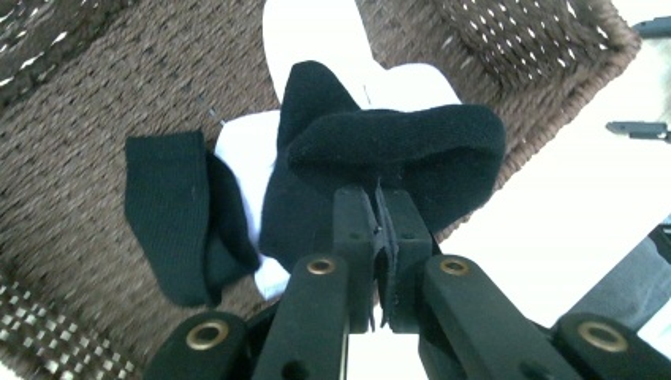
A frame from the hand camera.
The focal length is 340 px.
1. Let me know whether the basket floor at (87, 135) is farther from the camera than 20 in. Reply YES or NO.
NO
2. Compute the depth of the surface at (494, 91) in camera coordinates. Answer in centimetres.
Somewhere near 28.9 cm.
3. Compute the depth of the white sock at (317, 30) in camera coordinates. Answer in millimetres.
Depth: 260 mm.
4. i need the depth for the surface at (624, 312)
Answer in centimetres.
I'd say 43.5 cm.
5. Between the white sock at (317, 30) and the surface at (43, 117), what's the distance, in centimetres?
About 21.0 cm, straight-line.
